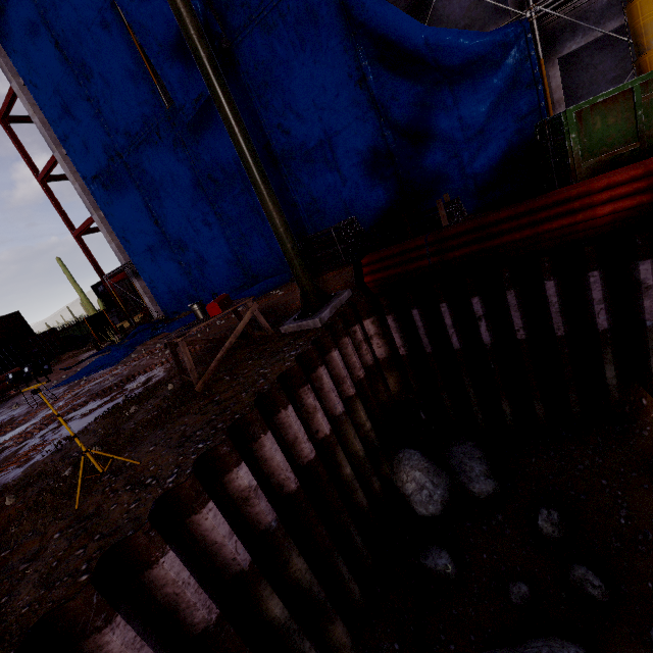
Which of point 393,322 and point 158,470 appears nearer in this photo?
point 158,470

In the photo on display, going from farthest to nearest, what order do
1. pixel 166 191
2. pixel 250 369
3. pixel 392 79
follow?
pixel 166 191 > pixel 392 79 > pixel 250 369

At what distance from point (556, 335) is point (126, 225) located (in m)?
20.1

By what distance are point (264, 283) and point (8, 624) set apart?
11.5 m

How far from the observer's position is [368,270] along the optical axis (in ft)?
19.8

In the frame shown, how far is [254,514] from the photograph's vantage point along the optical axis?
3736mm

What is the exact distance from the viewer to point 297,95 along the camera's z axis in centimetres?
1078

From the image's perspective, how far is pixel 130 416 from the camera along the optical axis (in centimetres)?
560

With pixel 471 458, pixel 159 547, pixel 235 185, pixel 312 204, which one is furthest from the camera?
pixel 235 185

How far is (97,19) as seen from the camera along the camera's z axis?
504 inches

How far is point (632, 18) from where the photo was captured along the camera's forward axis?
6.27 m

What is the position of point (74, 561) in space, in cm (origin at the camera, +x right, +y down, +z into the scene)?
(-214, 200, 278)

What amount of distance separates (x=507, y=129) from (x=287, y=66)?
7.08 metres

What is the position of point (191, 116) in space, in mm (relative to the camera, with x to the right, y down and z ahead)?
(-5095, -7902, 12305)

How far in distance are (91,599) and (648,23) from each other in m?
11.5

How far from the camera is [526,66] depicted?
26.5ft

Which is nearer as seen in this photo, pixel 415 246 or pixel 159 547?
pixel 159 547

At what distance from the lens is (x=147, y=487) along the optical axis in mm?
3375

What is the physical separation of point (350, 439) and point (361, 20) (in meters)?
10.8

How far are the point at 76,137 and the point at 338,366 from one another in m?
19.5

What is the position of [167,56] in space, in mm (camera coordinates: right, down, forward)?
(-5733, -9751, 11797)

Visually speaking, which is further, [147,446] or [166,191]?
[166,191]

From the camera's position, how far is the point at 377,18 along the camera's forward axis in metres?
8.60
